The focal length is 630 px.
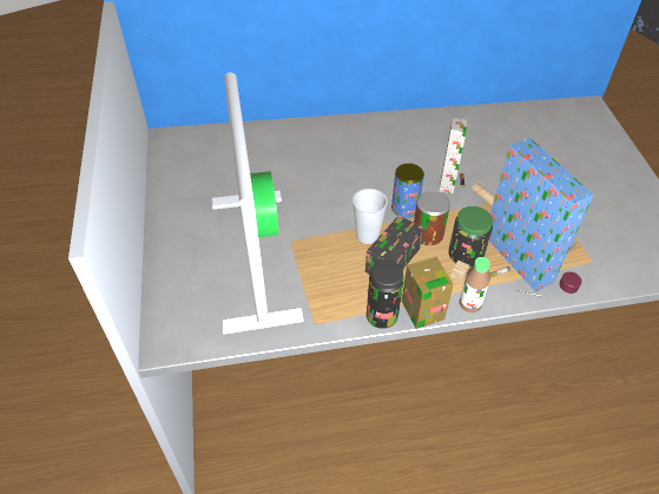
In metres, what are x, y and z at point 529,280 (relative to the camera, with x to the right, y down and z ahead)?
(0.441, 0.073, 1.346)

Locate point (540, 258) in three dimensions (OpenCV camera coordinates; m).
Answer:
(0.444, 0.025, 1.283)

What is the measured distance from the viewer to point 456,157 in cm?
145.3

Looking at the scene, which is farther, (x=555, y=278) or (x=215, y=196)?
(x=215, y=196)

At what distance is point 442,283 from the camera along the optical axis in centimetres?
120.6

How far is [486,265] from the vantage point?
3.989 ft

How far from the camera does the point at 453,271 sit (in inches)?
53.52

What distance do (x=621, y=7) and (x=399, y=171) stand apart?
798 mm

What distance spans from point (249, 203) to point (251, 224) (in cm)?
4.1

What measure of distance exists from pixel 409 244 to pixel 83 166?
642 mm

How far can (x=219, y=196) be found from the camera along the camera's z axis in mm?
1530

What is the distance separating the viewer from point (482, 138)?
5.517 feet

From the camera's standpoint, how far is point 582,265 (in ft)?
4.57

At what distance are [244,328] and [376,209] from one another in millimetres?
395

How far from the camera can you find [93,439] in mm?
1845
